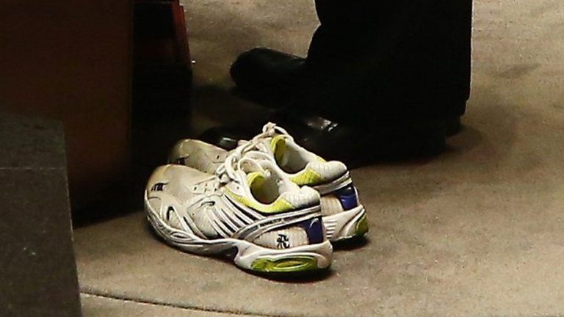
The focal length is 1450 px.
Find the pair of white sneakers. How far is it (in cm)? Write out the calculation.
Pixel: (255, 202)
Edge pixels: (145, 191), (365, 216)
Span in pixels = sqrt((365 - 145)^2 + (216 - 191)^2) = 221 px
True span ≈ 28.2 cm
Depth = focal length * true span / span in pixels = 1450 * 28.2 / 221 = 185.0 cm
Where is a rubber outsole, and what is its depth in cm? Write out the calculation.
Pixel: (246, 250)
Edge pixels: (155, 231), (330, 265)
Span in pixels = sqrt((330 - 155)^2 + (265 - 231)^2) = 178 px
True span ≈ 21.9 cm
Depth = focal length * true span / span in pixels = 1450 * 21.9 / 178 = 178.4 cm
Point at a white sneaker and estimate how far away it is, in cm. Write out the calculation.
Pixel: (295, 170)
Edge pixels: (181, 141), (364, 210)
Span in pixels = sqrt((364 - 181)^2 + (210 - 141)^2) = 196 px
True span ≈ 25.4 cm
Depth = focal length * true span / span in pixels = 1450 * 25.4 / 196 = 187.9 cm
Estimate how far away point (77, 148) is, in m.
1.894
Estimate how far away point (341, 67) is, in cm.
213.0
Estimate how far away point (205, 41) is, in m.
2.789
